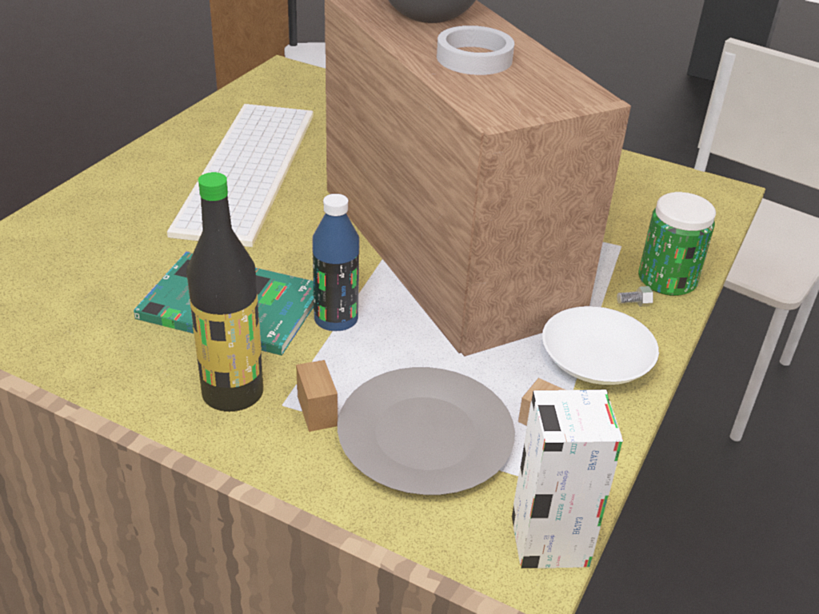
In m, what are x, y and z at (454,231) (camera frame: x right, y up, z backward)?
(0.056, 0.093, -1.169)

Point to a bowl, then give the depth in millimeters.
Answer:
(600, 344), 1269 millimeters

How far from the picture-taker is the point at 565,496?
0.917 metres

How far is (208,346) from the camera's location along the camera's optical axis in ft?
3.561

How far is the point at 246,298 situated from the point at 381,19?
0.474 metres

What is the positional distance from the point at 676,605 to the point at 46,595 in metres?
1.368

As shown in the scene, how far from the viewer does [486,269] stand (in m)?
1.168

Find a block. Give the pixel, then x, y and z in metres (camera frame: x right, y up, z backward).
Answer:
(317, 395), at (-0.107, -0.102, -1.097)

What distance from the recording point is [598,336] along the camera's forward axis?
4.200 feet

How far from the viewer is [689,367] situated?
2.676 metres

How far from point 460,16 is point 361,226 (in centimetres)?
34.5

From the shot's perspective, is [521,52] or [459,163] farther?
[521,52]

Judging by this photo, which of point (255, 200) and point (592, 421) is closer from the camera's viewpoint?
point (592, 421)

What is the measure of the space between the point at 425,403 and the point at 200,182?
0.388 m

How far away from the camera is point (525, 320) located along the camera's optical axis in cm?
125.8

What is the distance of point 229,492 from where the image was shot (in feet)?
2.860

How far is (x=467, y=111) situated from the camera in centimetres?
108.9

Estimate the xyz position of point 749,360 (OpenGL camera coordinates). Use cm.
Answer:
(97.1, -15.2, -271.3)

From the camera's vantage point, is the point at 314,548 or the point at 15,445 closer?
the point at 314,548
